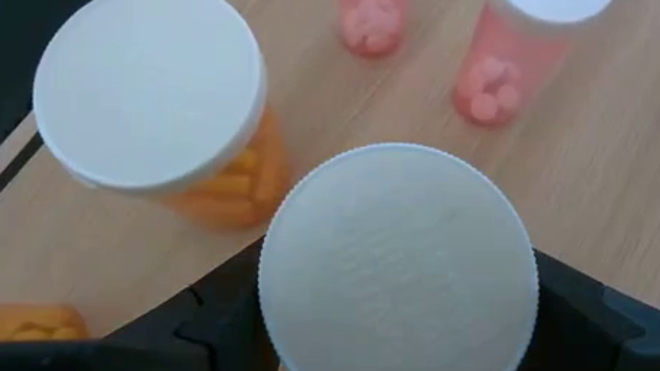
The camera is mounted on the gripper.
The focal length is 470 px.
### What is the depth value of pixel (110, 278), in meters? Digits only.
0.146

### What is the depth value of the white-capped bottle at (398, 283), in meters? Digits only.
0.070

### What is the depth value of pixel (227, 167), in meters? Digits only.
0.091

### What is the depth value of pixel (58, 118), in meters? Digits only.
0.088

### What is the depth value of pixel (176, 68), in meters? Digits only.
0.091

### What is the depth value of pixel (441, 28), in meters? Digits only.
0.163

